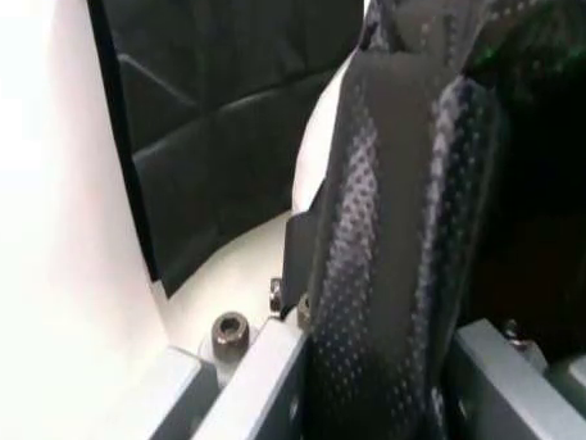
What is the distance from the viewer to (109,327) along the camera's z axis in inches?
16.71

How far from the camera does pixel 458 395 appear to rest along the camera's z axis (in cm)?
8.4

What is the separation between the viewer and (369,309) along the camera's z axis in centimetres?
8.0

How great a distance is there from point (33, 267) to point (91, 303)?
5.8 cm

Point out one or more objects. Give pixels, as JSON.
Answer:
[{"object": "black film", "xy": [405, 264]}]

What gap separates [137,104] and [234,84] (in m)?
0.098

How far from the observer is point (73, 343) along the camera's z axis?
0.403 m

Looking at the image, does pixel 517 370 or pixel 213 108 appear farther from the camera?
pixel 213 108

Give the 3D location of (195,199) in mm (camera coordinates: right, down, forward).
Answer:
(-96, -15, 413)

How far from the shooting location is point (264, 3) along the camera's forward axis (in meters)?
0.414

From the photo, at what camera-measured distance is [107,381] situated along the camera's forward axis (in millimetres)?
436

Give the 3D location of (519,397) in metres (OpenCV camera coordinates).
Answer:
(0.039, 0.023, 0.070)

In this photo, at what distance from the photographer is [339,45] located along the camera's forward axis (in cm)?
48.7

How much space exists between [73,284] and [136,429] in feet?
1.207

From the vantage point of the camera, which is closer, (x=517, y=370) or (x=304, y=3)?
(x=517, y=370)

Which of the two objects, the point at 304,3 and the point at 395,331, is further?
the point at 304,3

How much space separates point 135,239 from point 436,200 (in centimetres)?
39.3

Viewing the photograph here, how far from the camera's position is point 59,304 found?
38.7 centimetres
